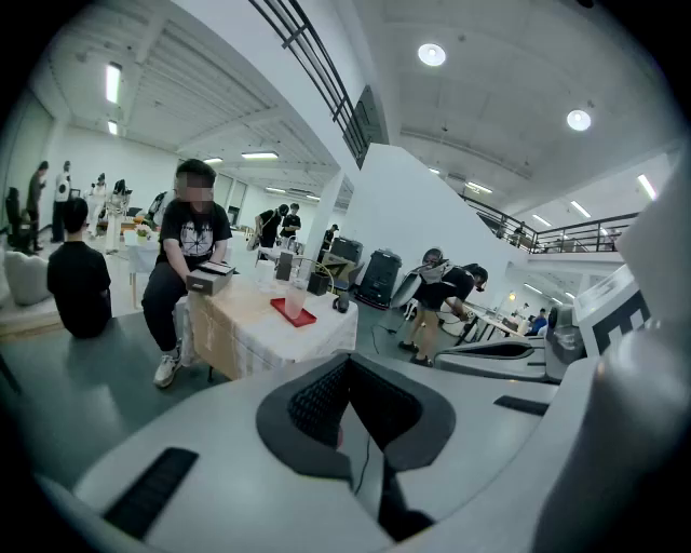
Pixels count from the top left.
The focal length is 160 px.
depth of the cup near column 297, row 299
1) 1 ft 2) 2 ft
2)
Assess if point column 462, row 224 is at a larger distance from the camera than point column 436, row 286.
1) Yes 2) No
1)
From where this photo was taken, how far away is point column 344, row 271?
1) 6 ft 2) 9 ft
2)
